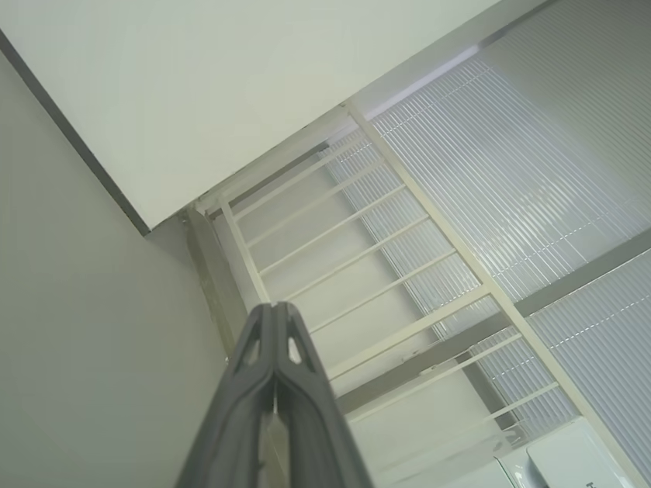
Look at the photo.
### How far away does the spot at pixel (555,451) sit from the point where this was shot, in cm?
52.1cm from the camera.

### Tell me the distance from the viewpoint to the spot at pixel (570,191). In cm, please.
143.9cm, roughly.

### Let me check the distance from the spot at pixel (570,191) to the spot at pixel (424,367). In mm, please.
approx 818mm

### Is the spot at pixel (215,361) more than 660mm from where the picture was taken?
Yes

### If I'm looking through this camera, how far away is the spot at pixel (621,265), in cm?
Around 135.5cm.

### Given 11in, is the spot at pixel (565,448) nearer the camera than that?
No

